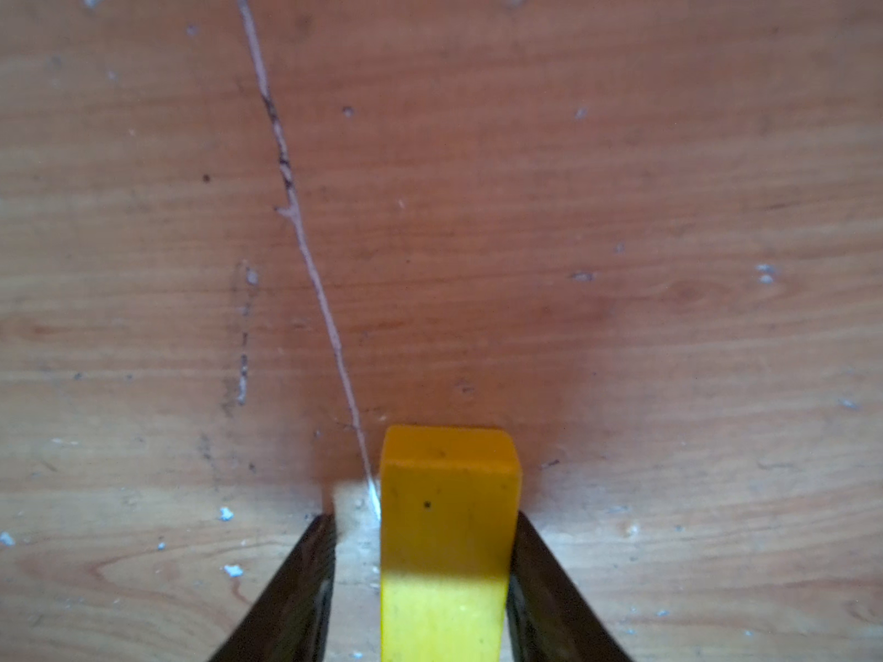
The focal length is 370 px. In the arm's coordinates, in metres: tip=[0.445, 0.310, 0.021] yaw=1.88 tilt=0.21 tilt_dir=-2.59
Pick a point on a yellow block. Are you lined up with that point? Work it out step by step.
Yellow block: pixel (448, 470)
Going straight down, the gripper lands at: (423, 535)
Error right in the image ~ 0.006 m
Error up in the image ~ 0.028 m
Image right, in the arm's axes = (cos(yaw), sin(yaw)) = (cos(1.88), sin(1.88)) = (-0.304, 0.953)
Image up, in the arm's axes = (-sin(yaw), cos(yaw)) = (-0.953, -0.304)
Move = error right * image right + error up * image up = 0.006 * (-0.304, 0.953) + 0.028 * (-0.953, -0.304) = (-0.029, -0.003) m
Target = tip + move = (0.445, 0.310) + (-0.029, -0.003) = (0.416, 0.307) m
Distance to move = sqrt((-0.029)**2 + (-0.003)**2) = 0.029 m
Lined up (within 0.02 m)? 0.029 >= 0.02, so no
